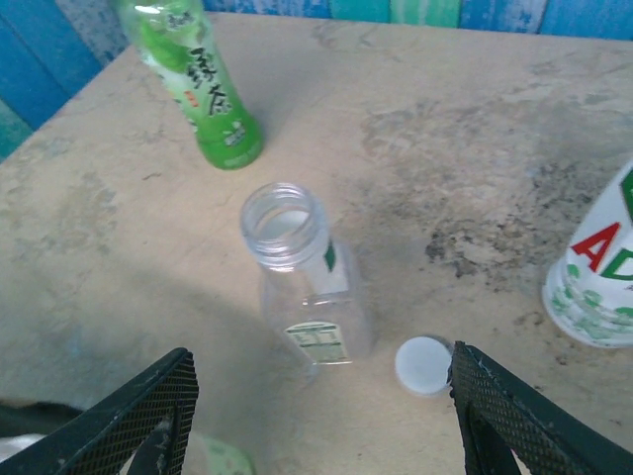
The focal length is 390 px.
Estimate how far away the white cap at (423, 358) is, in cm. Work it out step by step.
True span ≈ 4.0 cm
Opposite edges: (418, 394), (427, 336)
Span in the image = sqrt((427 - 418)^2 + (394 - 336)^2) = 59 px
Depth = focal length * true span / span in the image = 390 * 4.0 / 59 = 26.4 cm
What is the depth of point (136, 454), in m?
0.08
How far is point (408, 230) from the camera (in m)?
0.34
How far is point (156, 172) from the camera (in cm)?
45.4
